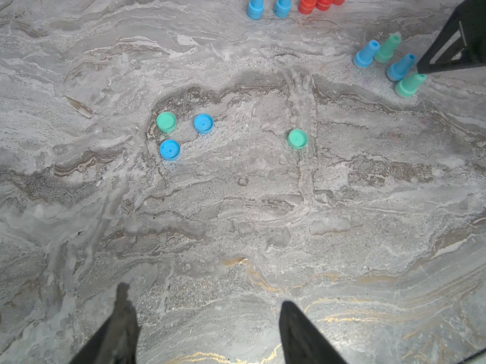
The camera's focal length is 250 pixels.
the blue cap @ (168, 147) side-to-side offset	Left: 5.1 cm.
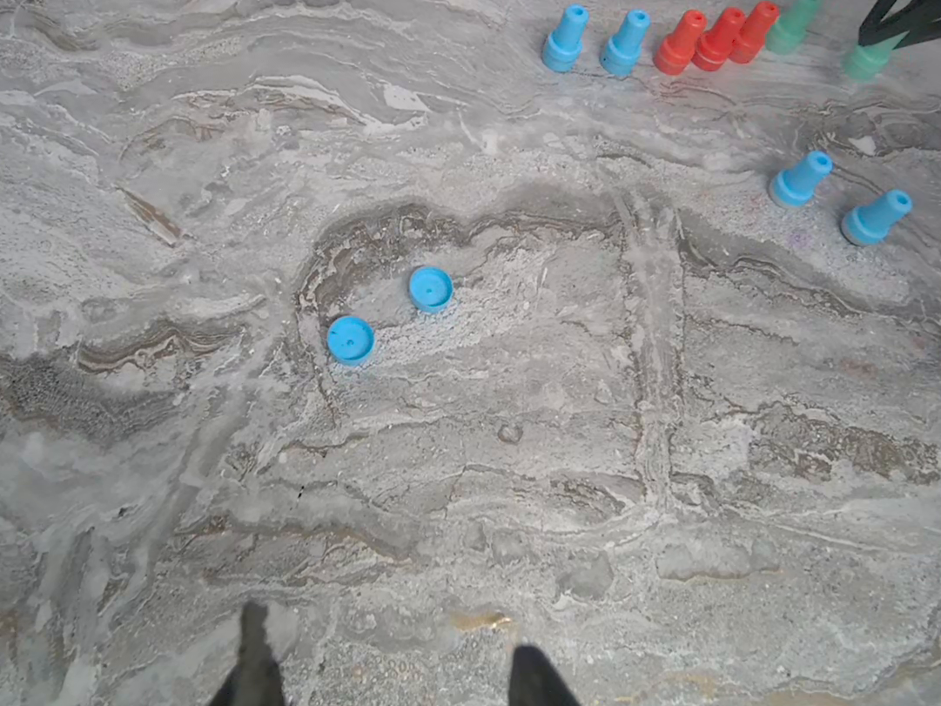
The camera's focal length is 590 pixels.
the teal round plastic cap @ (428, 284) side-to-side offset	Right: 2.0 cm.
